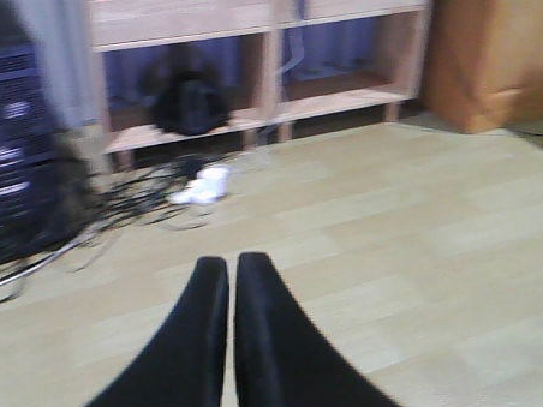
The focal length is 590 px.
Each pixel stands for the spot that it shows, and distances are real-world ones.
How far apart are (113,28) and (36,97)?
0.40 metres

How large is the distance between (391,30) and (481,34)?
1.190ft

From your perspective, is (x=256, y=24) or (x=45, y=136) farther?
(x=256, y=24)

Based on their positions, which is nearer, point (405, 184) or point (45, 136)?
point (45, 136)

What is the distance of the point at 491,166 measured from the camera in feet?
6.74

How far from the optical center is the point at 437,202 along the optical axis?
1.88m

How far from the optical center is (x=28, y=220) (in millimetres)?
1598

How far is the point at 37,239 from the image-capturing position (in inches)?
64.59

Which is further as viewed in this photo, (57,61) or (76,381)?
(57,61)

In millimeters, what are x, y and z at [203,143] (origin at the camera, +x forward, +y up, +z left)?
(2200, 224, 253)

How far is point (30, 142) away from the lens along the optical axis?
4.877 ft

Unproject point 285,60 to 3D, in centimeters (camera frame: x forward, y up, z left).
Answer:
(213.2, 51.9, -5.1)

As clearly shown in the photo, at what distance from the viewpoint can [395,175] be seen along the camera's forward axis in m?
2.01

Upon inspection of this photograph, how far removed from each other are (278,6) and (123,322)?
3.559 feet

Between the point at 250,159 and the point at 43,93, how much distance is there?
846 millimetres

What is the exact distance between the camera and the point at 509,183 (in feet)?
6.44

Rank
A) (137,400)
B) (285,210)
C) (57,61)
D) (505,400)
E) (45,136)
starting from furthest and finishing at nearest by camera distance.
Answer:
(57,61), (285,210), (45,136), (505,400), (137,400)

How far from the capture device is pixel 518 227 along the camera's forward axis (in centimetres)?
176.8

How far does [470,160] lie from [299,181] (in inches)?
23.59

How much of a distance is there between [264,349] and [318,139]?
2.16 meters

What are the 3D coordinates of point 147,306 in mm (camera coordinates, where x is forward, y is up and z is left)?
(1484, -254, 307)

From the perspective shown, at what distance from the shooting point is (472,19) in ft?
6.89

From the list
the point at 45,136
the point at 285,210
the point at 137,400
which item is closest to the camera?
the point at 137,400
